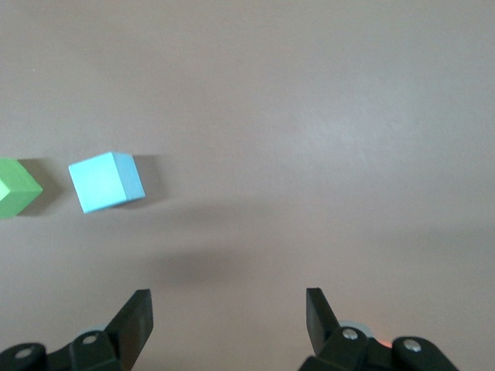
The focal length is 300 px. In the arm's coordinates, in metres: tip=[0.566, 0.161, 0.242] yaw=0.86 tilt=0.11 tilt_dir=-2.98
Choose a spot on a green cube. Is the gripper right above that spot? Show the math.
Green cube: pixel (19, 189)
Spot straight below the gripper: (255, 222)
Gap right in the image: about -0.303 m
Gap up in the image: about 0.050 m
Image right, in the arm's axes = (cos(yaw), sin(yaw)) = (cos(0.86), sin(0.86)) = (0.652, 0.758)
Image up, in the arm's axes = (-sin(yaw), cos(yaw)) = (-0.758, 0.652)
Move = gap right * image right + gap up * image up = -0.303 * (0.652, 0.758) + 0.050 * (-0.758, 0.652) = (-0.235, -0.197) m
New position = tip + move = (0.566, 0.161) + (-0.235, -0.197) = (0.331, -0.036) m
Length of the move = sqrt((-0.235)^2 + (-0.197)^2) = 0.307 m
Lined up (within 0.02 m)? 0.307 >= 0.02, so no
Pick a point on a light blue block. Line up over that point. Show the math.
Light blue block: pixel (105, 179)
Spot straight below the gripper: (255, 222)
Gap right in the image: about -0.176 m
Gap up in the image: about 0.062 m
Image right, in the arm's axes = (cos(yaw), sin(yaw)) = (cos(0.86), sin(0.86)) = (0.652, 0.758)
Image up, in the arm's axes = (-sin(yaw), cos(yaw)) = (-0.758, 0.652)
Move = gap right * image right + gap up * image up = -0.176 * (0.652, 0.758) + 0.062 * (-0.758, 0.652) = (-0.162, -0.093) m
New position = tip + move = (0.566, 0.161) + (-0.162, -0.093) = (0.404, 0.068) m
Length of the move = sqrt((-0.162)^2 + (-0.093)^2) = 0.187 m
Lined up to begin with (within 0.02 m)? 0.187 >= 0.02, so no
